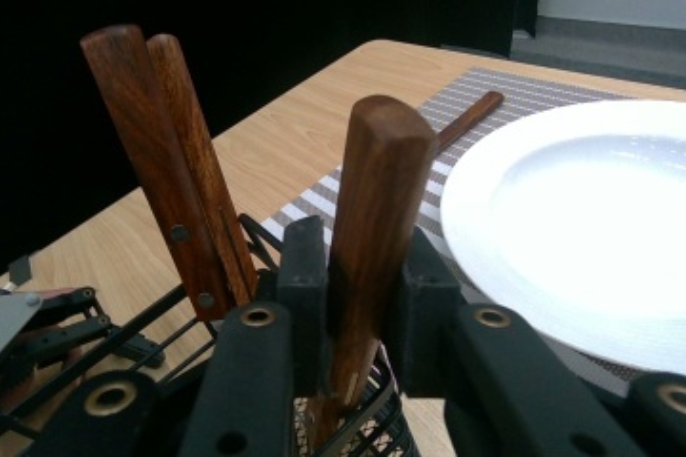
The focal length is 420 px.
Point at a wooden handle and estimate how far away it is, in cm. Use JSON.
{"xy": [113, 46], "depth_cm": 11.0}
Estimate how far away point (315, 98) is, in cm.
50.8
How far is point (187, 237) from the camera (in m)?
0.14
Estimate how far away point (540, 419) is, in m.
0.05
